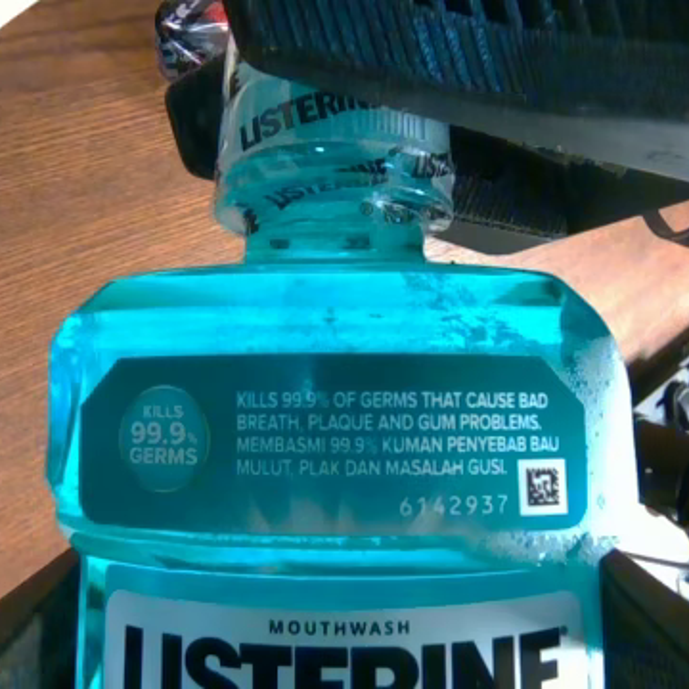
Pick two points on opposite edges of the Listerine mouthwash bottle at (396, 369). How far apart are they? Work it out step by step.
Physical span ≈ 6.7 cm
Endpoints: (52, 369), (622, 369)
Span in the image = 622 - 52 = 570 px
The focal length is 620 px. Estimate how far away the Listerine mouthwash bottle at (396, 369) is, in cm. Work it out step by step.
Distance from the camera = focal length × physical span / span in the image = 620 × 6.7 / 570 = 7.3 cm
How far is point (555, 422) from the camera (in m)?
0.069
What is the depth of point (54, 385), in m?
0.073
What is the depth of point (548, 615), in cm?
7.0
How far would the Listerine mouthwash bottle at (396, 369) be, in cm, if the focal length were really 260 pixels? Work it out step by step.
Distance from the camera = focal length × physical span / span in the image = 260 × 6.7 / 570 = 3.1 cm
